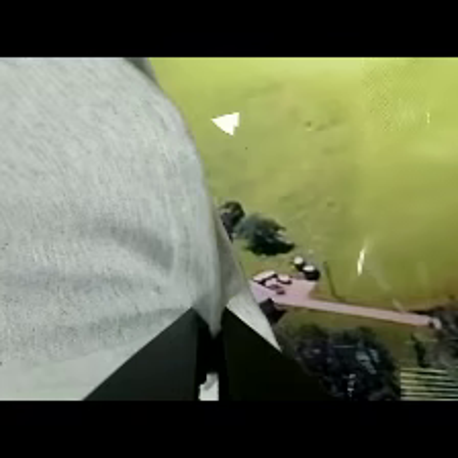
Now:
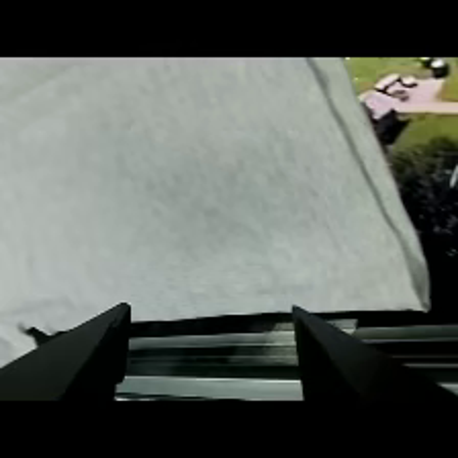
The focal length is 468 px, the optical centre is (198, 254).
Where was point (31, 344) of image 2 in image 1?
out of view
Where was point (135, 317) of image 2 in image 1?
out of view
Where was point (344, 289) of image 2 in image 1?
out of view
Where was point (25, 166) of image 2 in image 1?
out of view
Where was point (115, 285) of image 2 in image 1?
out of view
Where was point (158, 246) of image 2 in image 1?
out of view
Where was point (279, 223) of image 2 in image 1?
out of view
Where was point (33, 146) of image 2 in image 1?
out of view
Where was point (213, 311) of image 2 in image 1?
out of view
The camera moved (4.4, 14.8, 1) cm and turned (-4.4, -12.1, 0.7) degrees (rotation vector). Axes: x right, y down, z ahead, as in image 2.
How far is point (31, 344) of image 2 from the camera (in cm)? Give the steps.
Same point in image 1: out of view, so can't triangulate
Depth ≈ 45.8 cm
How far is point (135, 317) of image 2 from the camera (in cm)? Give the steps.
Same point in image 1: out of view, so can't triangulate
Depth ≈ 36.0 cm
